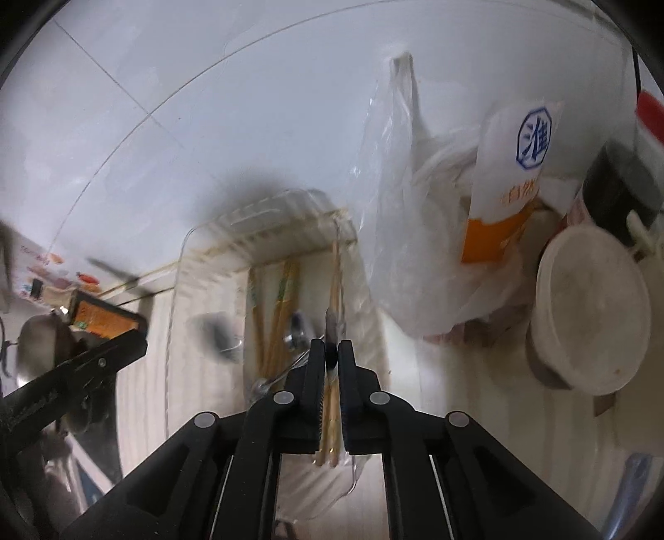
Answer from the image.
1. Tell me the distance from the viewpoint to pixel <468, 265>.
16.5 centimeters.
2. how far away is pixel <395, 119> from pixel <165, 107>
15.1 centimeters.
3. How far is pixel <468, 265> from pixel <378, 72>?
14.3 centimeters.
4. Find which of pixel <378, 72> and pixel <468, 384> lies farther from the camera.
Pixel <468, 384>.
